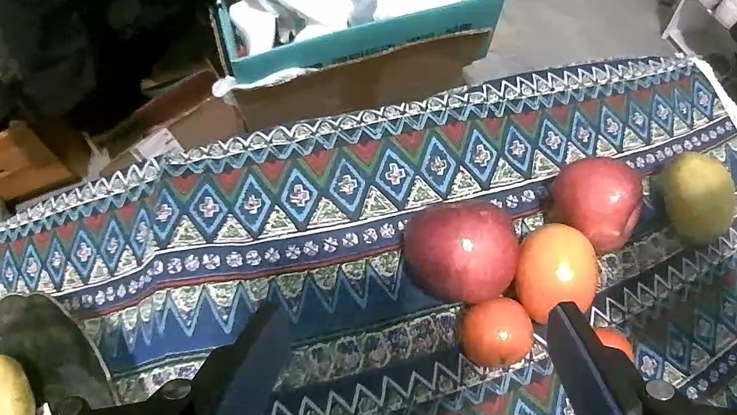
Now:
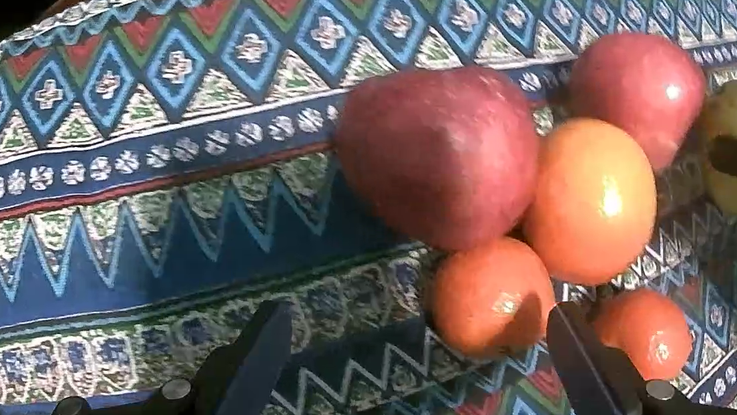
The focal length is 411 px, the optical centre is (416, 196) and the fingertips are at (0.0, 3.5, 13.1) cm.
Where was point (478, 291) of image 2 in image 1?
[485, 328]
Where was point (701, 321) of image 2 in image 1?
[662, 353]
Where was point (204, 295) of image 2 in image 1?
[327, 333]
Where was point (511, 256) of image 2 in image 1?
[504, 308]
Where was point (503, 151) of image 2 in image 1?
[494, 252]
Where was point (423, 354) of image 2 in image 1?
[457, 369]
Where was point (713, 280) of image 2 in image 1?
[674, 322]
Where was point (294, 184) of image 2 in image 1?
[379, 269]
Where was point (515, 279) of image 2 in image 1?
[507, 321]
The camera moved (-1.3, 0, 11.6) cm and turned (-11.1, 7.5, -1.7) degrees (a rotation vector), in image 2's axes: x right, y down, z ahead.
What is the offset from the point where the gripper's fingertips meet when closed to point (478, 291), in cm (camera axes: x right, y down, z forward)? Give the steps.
Same point in image 1: (485, 328)
Lens distortion: small
Without the rotation = (485, 328) rotated by (11.1, -7.5, 1.7) degrees = (426, 244)
Shift in x = 426 - 478 = -52 px
Pixels from centre = 426 - 416 = 10 px
Depth = (focal length * move right - pixels from centre * move ahead) / shift = (411 * (-1.3) - 10 * 11.6) / (-52) = (-534.3 - 116) / (-52) = -650.3 / (-52) = 12.5 cm
Right of the camera = (x - centre x) * depth / focal length = (478 - 416) * 12.5 / 411 = 1.9 cm
Down from the camera = (y - centre y) * depth / focal length = (291 - 196) * 12.5 / 411 = 2.9 cm
From the fingertips = (right, down, depth) - fingertips = (1.9, 2.9, 12.5) - (0.0, 3.5, 13.1) = (1.9, -0.6, -0.6) cm
If I closed now, would that point be between the fingertips? yes
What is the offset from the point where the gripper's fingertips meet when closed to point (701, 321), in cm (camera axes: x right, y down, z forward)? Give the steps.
Same point in image 1: (662, 353)
Lens distortion: too large to triangulate
Depth ≈ 18.7 cm
Right of the camera ≈ 16.5 cm
Down from the camera ≈ 7.2 cm
From the fingertips = (right, down, depth) - fingertips = (16.5, 7.2, 18.7) - (0.0, 3.5, 13.1) = (16.5, 3.7, 5.6) cm
If I closed now, would that point be between the fingertips? no
